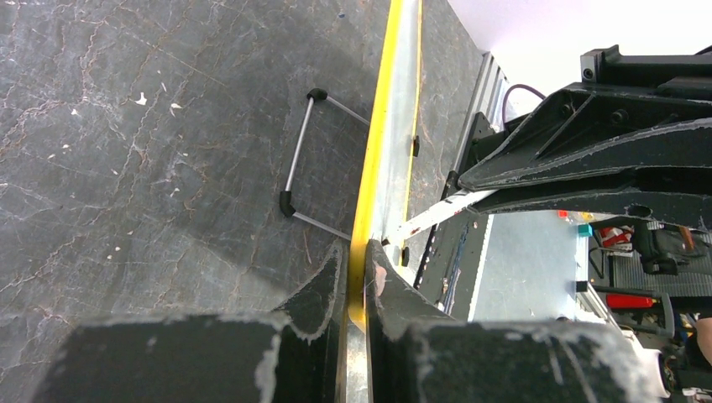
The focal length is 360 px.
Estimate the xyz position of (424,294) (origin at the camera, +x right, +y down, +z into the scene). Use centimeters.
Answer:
(8.1, 11.9, 47.2)

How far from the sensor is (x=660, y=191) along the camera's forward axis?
0.160m

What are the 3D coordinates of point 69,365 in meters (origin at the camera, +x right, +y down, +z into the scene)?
(-0.027, 0.015, 0.033)

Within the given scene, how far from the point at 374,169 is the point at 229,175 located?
0.212m

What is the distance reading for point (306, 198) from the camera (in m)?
0.374

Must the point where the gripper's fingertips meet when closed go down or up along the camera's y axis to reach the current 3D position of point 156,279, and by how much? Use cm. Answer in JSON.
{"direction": "down", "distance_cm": 3.8}

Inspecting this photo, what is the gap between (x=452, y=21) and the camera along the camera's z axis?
0.709 meters

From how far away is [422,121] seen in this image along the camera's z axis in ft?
1.821

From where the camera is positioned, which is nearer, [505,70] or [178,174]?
[178,174]

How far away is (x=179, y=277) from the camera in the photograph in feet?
0.907

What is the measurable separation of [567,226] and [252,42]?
85.4 cm

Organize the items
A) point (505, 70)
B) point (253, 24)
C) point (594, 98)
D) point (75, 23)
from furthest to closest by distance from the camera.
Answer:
point (505, 70) > point (253, 24) > point (75, 23) > point (594, 98)

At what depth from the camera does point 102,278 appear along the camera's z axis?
0.800ft

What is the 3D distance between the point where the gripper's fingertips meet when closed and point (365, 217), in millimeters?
16

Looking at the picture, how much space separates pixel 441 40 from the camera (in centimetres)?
65.8

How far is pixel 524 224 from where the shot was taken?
0.732m

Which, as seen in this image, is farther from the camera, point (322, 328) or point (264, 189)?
point (264, 189)

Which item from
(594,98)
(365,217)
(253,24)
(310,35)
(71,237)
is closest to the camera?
(365,217)

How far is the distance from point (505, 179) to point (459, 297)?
0.373 metres

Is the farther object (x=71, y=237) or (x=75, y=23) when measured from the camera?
(x=75, y=23)

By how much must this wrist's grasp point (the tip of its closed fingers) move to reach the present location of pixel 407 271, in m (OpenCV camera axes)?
(0.060, 0.069, 0.312)

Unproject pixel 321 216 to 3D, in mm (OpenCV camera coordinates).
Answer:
(-42, 14, 383)

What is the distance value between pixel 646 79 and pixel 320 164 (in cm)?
28.8

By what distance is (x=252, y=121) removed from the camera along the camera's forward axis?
349 mm

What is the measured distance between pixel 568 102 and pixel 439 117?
40.3 cm

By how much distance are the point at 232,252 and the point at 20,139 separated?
0.517 ft

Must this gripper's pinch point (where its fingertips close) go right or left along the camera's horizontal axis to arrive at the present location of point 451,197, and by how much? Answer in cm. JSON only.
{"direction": "right", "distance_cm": 5.1}
